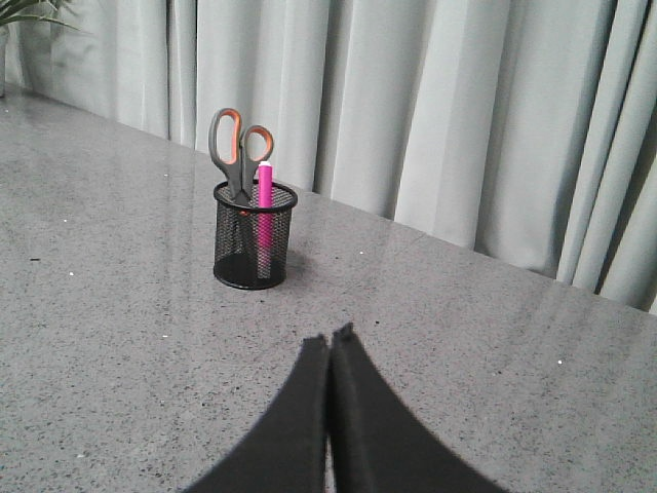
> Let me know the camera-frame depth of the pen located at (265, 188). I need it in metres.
0.555 metres
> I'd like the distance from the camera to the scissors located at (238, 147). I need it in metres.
0.549 metres
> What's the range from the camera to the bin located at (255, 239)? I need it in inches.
20.8 inches
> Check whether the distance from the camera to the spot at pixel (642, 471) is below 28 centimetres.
No
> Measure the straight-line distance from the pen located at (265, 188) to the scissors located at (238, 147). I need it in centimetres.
5.3 centimetres
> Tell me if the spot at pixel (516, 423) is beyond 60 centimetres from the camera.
No
